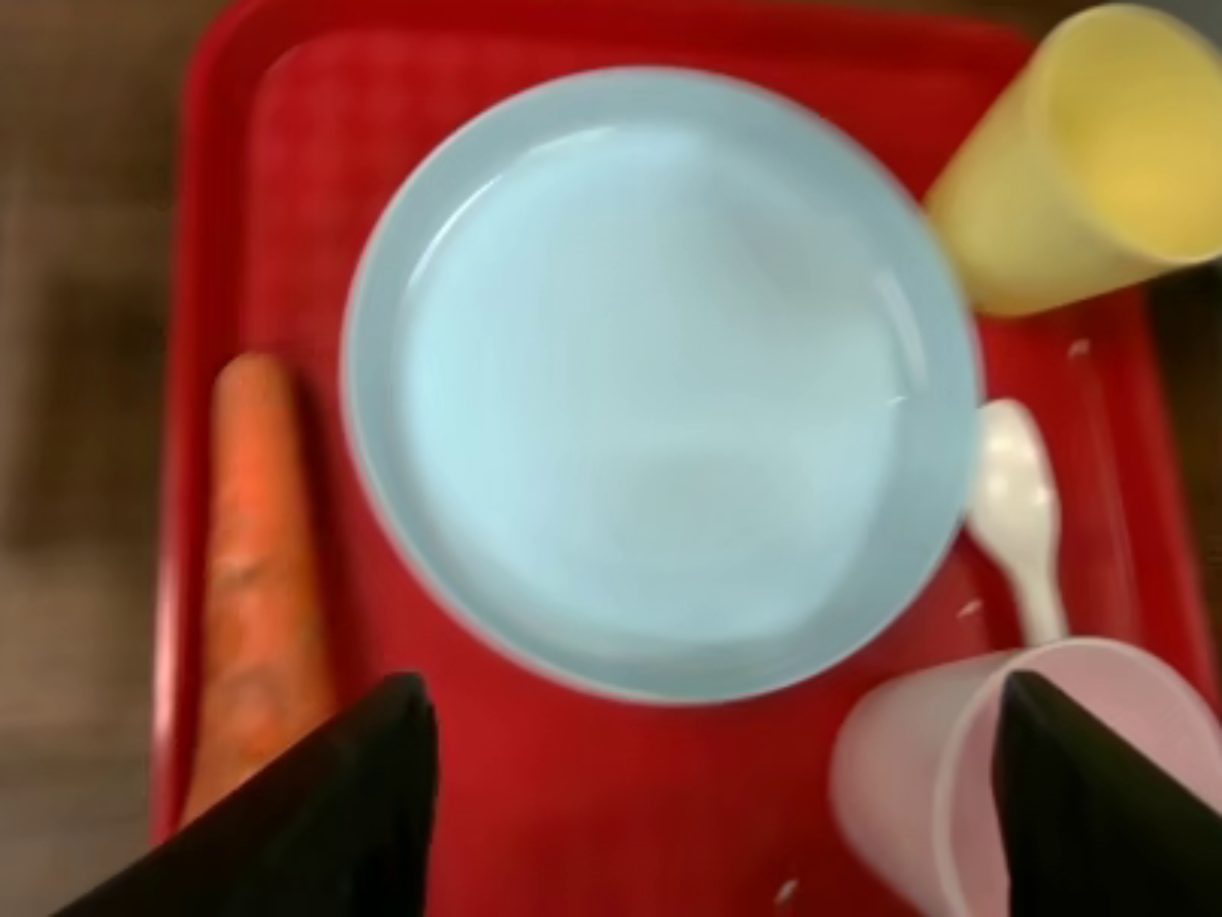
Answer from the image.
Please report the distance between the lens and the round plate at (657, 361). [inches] around 12 inches
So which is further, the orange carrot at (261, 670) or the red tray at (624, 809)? the red tray
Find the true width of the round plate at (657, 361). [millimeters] around 182 millimeters
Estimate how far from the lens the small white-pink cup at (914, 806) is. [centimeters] around 21 centimeters
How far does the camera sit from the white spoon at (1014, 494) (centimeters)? around 31 centimeters
